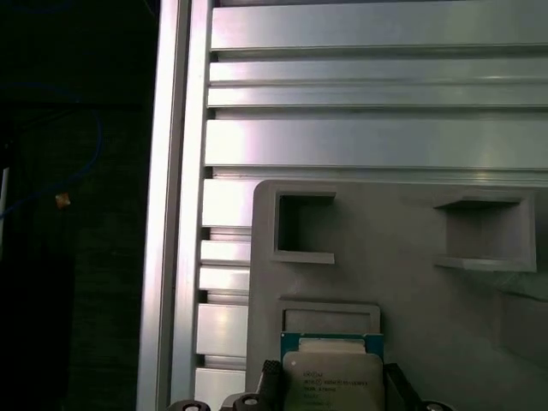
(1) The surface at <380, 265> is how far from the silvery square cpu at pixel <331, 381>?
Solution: 3.7 inches.
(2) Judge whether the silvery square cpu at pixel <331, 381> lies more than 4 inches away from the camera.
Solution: Yep.
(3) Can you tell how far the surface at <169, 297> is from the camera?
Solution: 8.5 inches.
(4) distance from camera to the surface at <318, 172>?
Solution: 8.5 inches.
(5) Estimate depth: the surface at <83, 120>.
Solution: 43.9 inches.
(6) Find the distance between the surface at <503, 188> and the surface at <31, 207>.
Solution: 51.1 inches.
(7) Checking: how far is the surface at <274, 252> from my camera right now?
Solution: 6.6 inches.
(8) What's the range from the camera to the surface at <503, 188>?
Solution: 7.9 inches.
